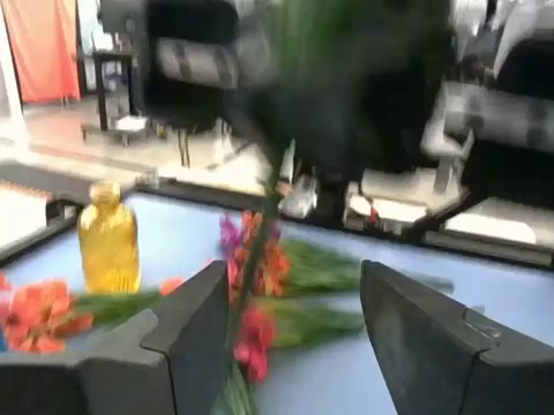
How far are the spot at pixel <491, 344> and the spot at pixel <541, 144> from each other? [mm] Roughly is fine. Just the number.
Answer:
102
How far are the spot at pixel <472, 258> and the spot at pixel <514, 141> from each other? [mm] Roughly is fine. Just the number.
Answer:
504
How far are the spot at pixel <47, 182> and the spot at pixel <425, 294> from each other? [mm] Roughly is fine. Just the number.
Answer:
3408
